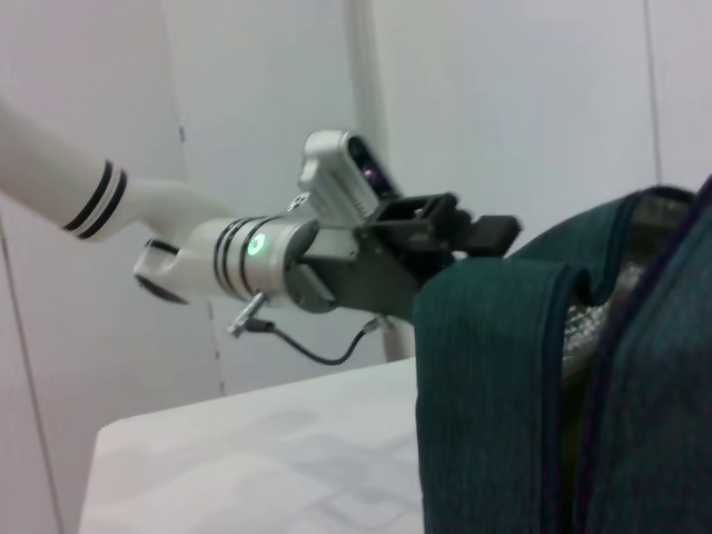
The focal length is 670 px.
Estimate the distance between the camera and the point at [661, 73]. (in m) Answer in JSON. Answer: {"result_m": 0.649}
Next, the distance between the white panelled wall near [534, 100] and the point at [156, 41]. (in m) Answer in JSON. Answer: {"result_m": 0.902}
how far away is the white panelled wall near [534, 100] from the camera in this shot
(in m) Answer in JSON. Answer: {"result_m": 0.854}
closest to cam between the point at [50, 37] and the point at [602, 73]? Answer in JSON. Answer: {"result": "point at [602, 73]"}
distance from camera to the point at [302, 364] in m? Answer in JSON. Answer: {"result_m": 1.551}
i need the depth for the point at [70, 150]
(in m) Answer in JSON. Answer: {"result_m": 0.465}
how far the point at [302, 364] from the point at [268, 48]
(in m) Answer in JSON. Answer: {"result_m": 0.698}
